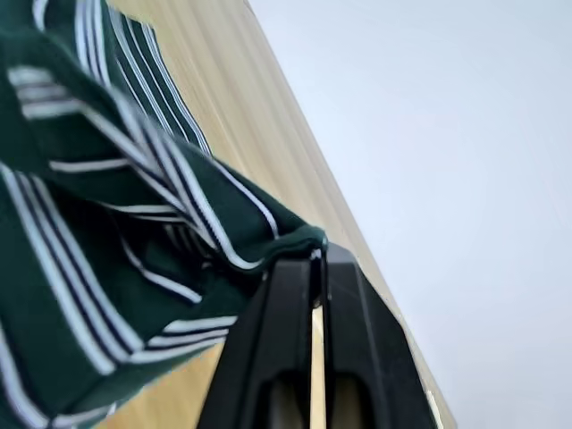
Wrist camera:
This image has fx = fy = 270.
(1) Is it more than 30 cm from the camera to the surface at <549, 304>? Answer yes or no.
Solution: yes
